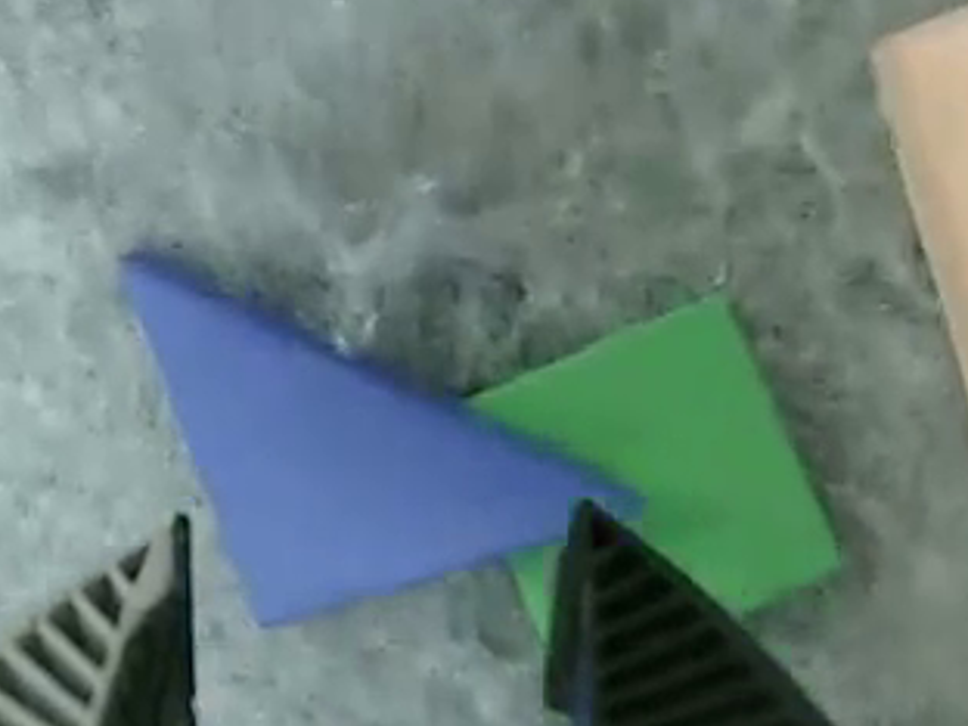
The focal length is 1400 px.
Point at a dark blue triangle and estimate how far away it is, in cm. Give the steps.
Pixel: (355, 485)
Endpoints: (264, 623), (387, 372)
Size in the image = √((387 − 264)² + (623 − 372)²) = 280 px
True size ≈ 3.5 cm
Distance from the camera = focal length × true size / size in the image = 1400 × 3.5 / 280 = 17.5 cm
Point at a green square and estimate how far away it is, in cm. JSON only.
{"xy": [665, 407], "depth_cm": 16.5}
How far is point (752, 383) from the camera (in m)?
0.163
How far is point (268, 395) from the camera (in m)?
0.165
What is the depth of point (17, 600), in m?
0.182
